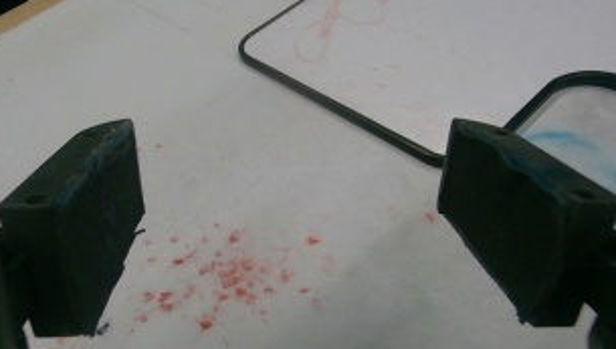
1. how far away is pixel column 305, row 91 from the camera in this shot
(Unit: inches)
The camera is 8.9 inches from pixel column 305, row 91.
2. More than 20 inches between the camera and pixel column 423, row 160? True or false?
false
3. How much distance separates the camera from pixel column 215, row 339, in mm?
Roughly 151 millimeters.
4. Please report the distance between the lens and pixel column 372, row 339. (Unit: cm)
I'd say 14.4 centimeters.
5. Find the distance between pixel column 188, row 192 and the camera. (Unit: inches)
7.8 inches, roughly.
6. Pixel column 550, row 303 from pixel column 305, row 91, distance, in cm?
About 16.3 centimeters.
